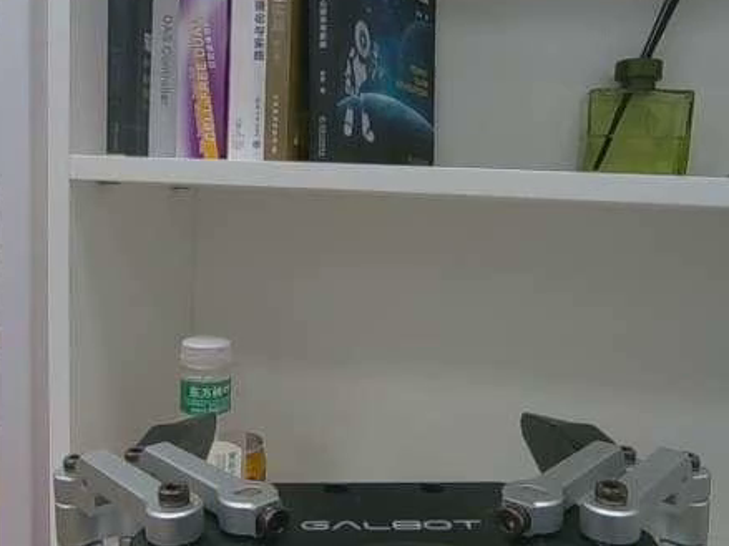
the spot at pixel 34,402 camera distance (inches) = 30.5
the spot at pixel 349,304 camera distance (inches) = 27.5
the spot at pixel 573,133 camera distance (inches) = 25.5
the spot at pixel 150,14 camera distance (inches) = 21.0
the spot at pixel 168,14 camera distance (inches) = 20.9
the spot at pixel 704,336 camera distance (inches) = 25.6
